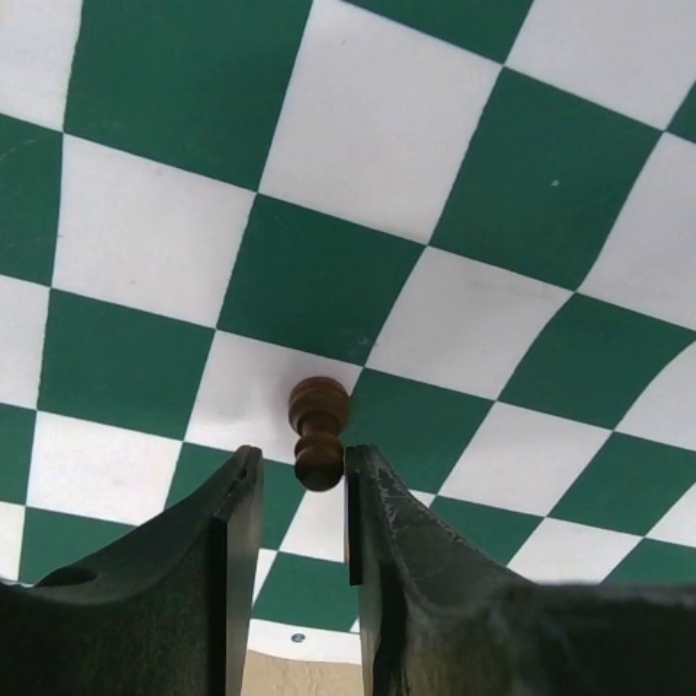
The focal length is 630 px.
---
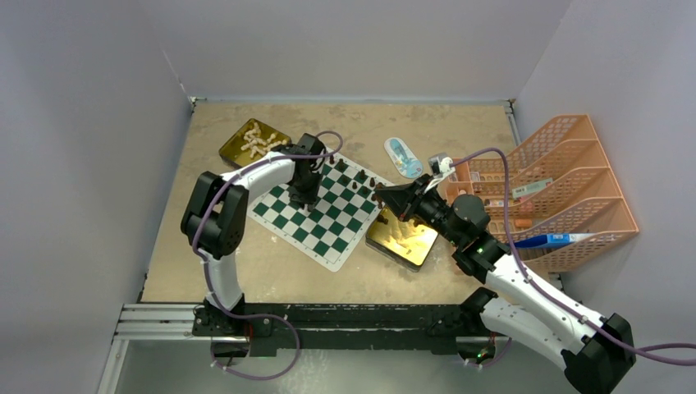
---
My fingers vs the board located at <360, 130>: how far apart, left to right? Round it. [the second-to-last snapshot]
1 cm to the right
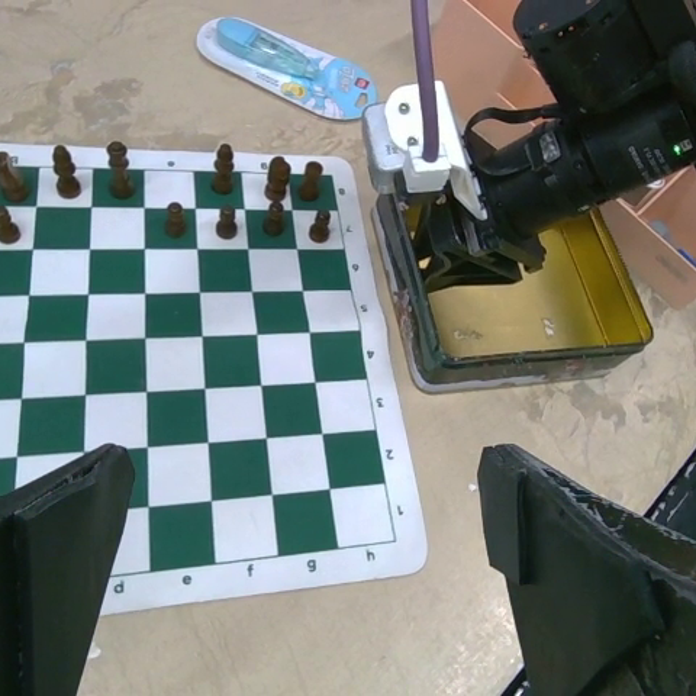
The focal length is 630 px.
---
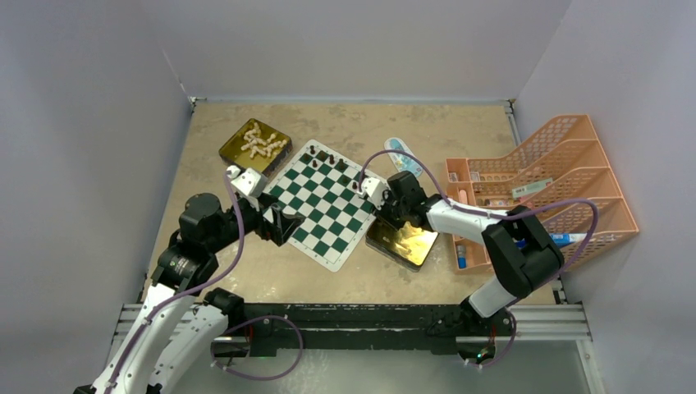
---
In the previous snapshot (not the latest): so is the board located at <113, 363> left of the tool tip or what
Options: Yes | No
Yes
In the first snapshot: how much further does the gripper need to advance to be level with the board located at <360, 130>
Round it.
3 cm
